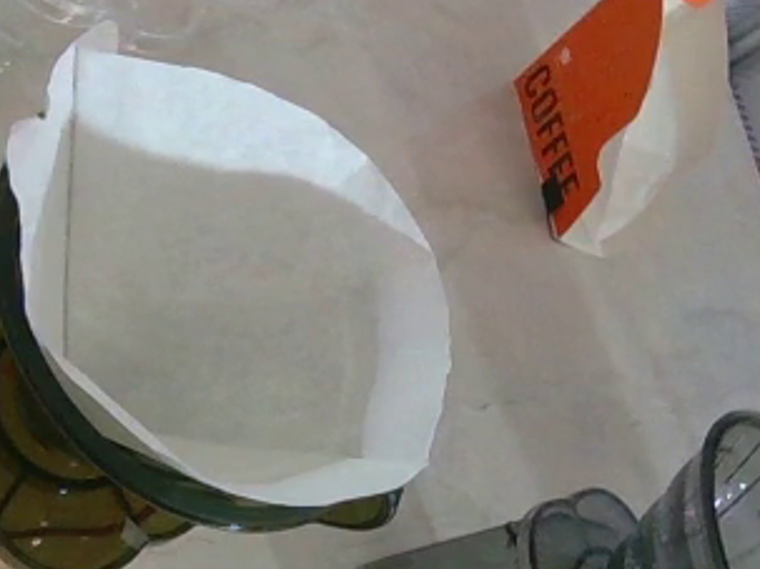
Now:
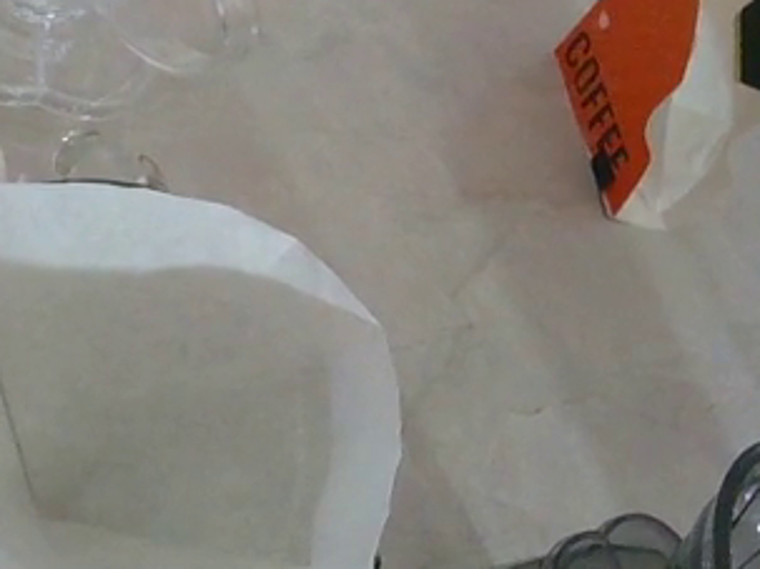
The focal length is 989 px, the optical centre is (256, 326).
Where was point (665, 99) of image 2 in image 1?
[619, 132]
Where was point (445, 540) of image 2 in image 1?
[397, 515]
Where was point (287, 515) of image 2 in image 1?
[335, 415]
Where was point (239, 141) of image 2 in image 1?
hidden
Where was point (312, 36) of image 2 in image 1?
[302, 31]
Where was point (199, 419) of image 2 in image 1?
[247, 327]
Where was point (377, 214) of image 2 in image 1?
hidden
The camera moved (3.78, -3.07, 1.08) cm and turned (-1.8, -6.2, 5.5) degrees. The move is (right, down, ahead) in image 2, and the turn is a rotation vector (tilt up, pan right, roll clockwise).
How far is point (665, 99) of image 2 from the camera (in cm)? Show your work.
Match in image 1: (619, 132)
Lens distortion: small
Without the rotation = (619, 132) rotated by (1.8, 6.2, -5.5) degrees = (726, 48)
Shift in x = 726 - 665 = 61 px
Pixels from centre = 726 - 256 = 470 px
Depth = (focal length * move right - pixels from centre * move ahead) / shift = (989 * 3.78 - 470 * 1.08) / 61 = (3738.42 - 507.6) / 61 = 3230.82 / 61 = 53.0 cm
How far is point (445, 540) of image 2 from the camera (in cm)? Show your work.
Match in image 1: (397, 515)
Lens distortion: small
Without the rotation = (397, 515) rotated by (1.8, 6.2, -5.5) degrees = (524, 467)
Shift in x = 524 - 445 = 79 px
Pixels from centre = 524 - 256 = 268 px
Depth = (focal length * move right - pixels from centre * move ahead) / shift = (989 * 3.78 - 268 * 1.08) / 79 = (3738.42 - 289.44) / 79 = 3448.98 / 79 = 43.7 cm
